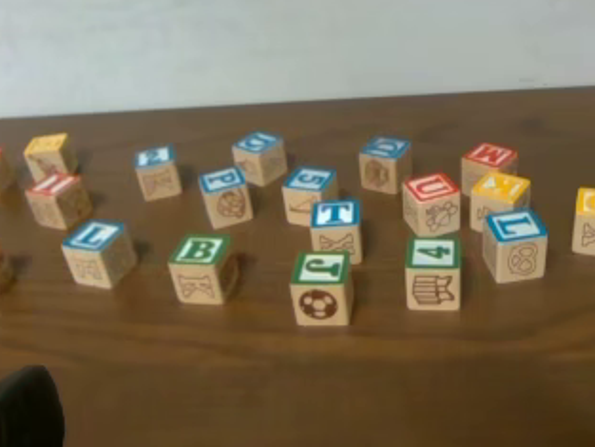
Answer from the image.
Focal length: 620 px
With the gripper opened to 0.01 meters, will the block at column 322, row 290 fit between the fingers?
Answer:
no
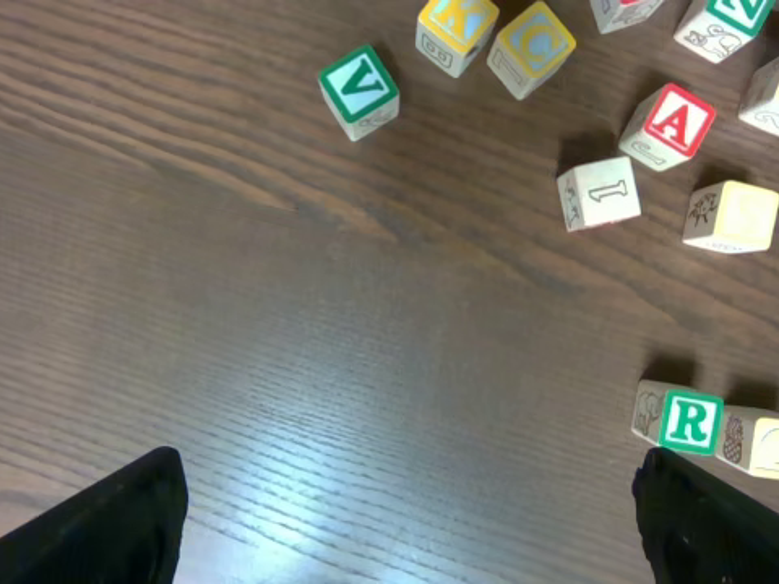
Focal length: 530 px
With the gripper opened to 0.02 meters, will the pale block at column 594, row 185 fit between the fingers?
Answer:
no
